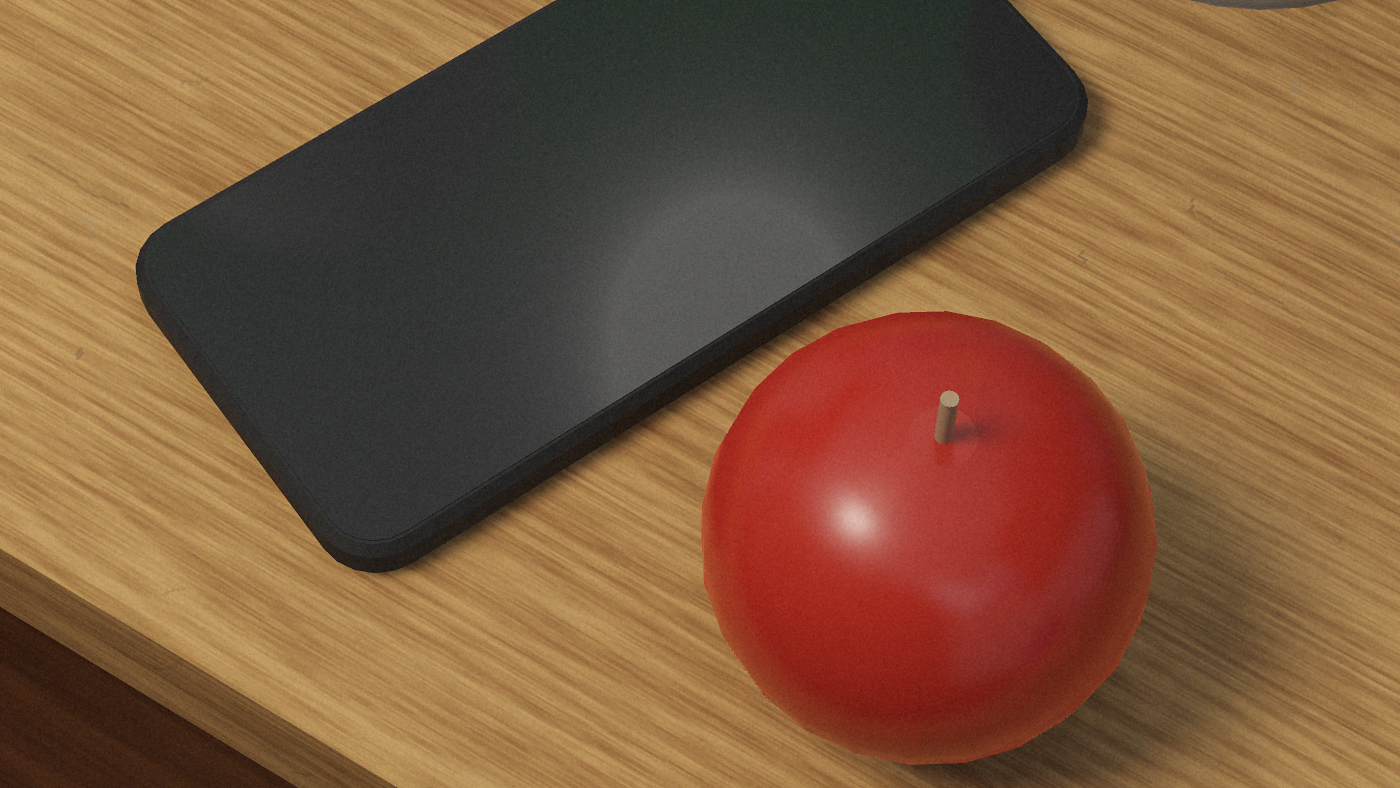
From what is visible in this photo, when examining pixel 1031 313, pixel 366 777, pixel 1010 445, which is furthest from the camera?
pixel 1031 313

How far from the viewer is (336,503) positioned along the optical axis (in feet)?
1.64

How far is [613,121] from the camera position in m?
0.54

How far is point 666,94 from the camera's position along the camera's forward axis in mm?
538

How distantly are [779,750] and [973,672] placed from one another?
51mm

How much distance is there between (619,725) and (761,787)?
23 mm

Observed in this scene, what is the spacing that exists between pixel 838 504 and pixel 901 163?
0.10 meters

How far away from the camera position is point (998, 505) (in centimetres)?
44.7

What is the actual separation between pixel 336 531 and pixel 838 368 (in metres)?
0.09

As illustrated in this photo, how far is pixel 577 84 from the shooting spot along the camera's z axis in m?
0.54

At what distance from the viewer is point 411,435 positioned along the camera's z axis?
507mm

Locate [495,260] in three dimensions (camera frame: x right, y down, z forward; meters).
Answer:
(-0.032, -0.021, 0.522)

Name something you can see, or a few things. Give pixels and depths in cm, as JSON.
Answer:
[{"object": "phone", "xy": [581, 237], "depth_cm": 52.5}]

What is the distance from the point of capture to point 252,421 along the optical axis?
0.51 m

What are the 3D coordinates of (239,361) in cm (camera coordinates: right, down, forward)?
(-7.0, -0.5, 51.3)

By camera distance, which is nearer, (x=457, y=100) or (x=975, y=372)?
(x=975, y=372)

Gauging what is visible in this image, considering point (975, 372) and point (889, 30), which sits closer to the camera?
point (975, 372)

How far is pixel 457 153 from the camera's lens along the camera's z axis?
0.53m
